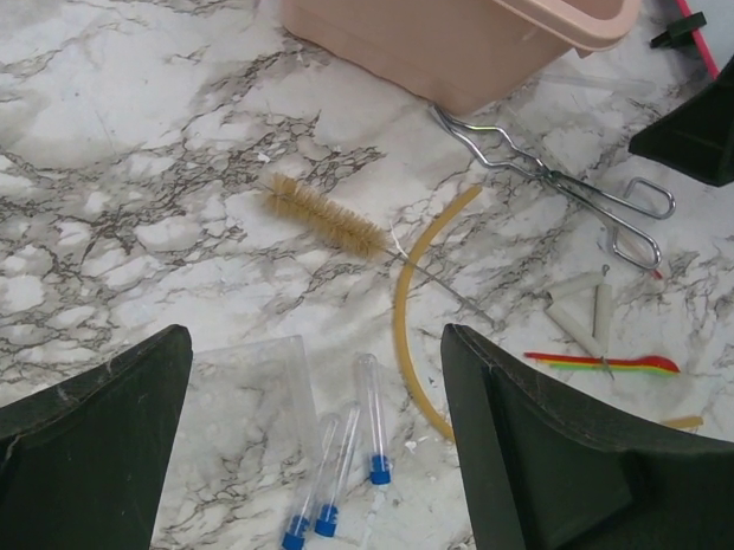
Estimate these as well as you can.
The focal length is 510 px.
Would moving the bristle brush near <295, 201> a bit to the right, as the camera sees it, bring it sideways closer to the long tan rubber tube near <465, 198>? -> yes
To list the bristle brush near <295, 201> ahead of the long tan rubber tube near <465, 198> when naming things across the image from one edge to the other, which edge, left or right, do you begin at? -> left
